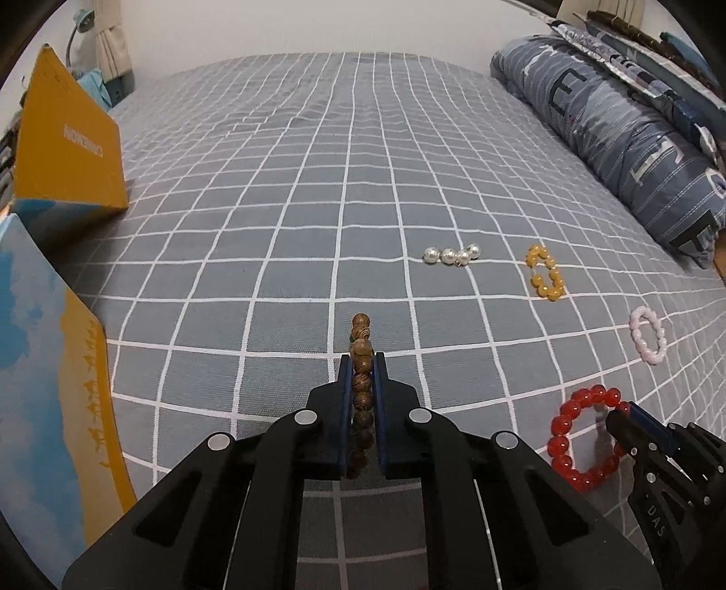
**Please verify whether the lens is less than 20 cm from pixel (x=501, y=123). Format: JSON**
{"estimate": false}

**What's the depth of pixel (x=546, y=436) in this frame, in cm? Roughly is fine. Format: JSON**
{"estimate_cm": 13}

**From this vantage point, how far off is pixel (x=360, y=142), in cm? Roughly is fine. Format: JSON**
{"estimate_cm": 34}

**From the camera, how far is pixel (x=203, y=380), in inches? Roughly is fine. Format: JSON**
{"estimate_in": 5}

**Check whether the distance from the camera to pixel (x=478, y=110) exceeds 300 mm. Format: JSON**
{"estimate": true}

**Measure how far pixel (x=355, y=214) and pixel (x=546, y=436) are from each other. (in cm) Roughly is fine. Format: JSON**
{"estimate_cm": 22}

